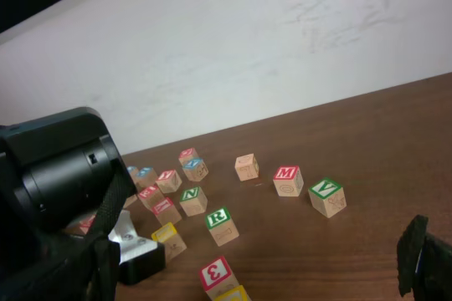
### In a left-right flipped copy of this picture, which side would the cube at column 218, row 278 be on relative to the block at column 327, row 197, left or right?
right

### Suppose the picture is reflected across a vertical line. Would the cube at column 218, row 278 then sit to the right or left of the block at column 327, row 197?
right

